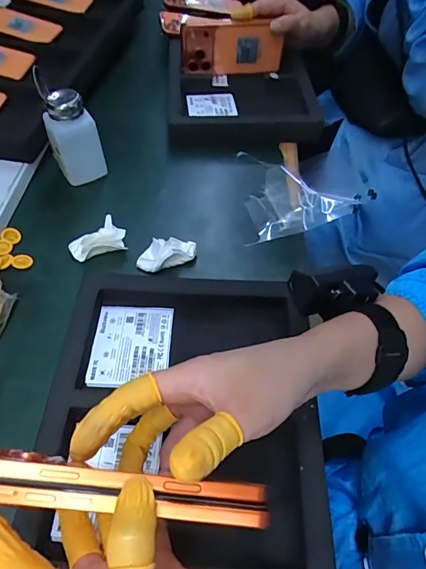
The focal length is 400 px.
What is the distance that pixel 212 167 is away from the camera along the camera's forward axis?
53.8 cm

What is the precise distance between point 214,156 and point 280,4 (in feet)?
0.674

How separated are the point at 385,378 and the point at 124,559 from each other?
0.205 meters

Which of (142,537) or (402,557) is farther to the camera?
(402,557)

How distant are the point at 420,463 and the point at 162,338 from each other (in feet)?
0.764

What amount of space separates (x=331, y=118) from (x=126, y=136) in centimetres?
36.9

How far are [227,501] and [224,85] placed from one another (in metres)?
0.580

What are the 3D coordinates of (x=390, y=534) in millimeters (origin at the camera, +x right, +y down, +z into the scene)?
(124, 175, 281)

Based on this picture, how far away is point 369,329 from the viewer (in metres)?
0.278

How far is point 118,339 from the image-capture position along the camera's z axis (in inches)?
15.08

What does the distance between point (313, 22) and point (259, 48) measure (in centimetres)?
7.8

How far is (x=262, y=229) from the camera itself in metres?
0.492

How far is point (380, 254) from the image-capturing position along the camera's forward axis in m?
0.733

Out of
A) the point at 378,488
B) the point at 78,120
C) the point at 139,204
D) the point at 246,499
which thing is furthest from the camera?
the point at 139,204

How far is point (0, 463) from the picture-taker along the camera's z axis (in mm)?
190

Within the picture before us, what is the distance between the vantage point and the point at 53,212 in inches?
19.19

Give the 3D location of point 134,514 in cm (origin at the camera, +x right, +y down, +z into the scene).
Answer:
(-3.4, 10.0, 17.6)

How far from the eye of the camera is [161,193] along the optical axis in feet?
1.680

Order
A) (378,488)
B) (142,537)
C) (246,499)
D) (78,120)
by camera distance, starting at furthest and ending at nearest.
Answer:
(78,120) > (378,488) > (246,499) > (142,537)

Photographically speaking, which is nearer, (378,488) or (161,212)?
(378,488)

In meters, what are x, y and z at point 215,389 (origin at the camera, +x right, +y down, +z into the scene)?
(0.002, 0.060, 0.228)

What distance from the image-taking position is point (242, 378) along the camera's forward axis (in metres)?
0.234

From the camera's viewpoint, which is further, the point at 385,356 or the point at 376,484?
the point at 376,484
